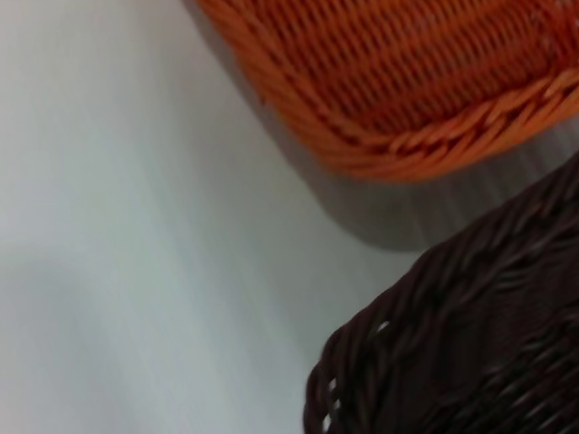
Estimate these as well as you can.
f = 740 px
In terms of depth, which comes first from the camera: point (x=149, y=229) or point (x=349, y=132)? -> point (x=349, y=132)
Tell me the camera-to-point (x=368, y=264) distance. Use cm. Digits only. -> 30.2
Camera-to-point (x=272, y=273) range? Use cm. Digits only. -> 29.4
